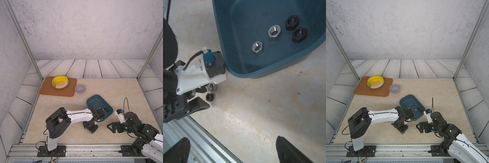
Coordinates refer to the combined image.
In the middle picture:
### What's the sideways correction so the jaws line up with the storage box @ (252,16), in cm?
Relative to the jaws, the side-to-side position of the storage box @ (252,16) is 4.5 centimeters to the right.

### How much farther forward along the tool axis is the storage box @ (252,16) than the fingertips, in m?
The axial distance from the jaws to the storage box @ (252,16) is 0.212 meters.

